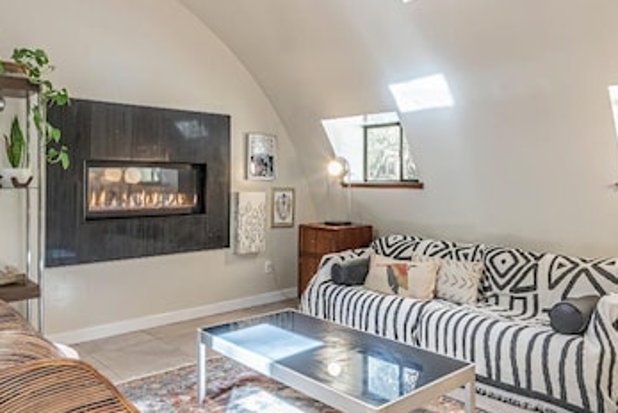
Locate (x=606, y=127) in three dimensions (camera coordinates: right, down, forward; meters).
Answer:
(1.98, -0.53, 3.32)

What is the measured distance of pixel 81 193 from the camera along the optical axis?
4.14 meters

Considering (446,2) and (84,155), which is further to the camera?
(84,155)

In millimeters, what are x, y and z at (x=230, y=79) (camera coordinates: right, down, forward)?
(-739, -1231, 4976)

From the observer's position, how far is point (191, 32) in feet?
15.4

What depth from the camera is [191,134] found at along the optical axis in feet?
15.5

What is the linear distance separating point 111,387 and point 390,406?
1.02 m

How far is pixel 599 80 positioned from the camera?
3.17 meters

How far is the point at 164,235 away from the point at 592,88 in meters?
3.53

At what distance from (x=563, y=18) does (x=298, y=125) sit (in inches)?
114

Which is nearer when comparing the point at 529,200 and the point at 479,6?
the point at 479,6

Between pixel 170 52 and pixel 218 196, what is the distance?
1363 mm

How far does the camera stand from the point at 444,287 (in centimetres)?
391

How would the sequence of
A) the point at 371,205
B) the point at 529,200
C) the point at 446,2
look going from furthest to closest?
the point at 371,205
the point at 529,200
the point at 446,2

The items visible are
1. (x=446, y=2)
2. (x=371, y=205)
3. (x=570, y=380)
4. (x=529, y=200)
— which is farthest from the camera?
(x=371, y=205)

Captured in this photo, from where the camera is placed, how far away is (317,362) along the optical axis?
2.60m

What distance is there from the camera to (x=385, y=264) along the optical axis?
4126mm

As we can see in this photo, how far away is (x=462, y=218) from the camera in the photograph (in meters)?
4.51

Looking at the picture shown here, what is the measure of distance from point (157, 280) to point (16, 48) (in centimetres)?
211

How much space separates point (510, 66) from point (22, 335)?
3184 millimetres

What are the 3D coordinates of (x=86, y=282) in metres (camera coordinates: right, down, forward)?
(-1.74, 0.59, 4.24)

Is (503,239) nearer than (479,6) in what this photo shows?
No

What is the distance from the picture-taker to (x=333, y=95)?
4.77 meters
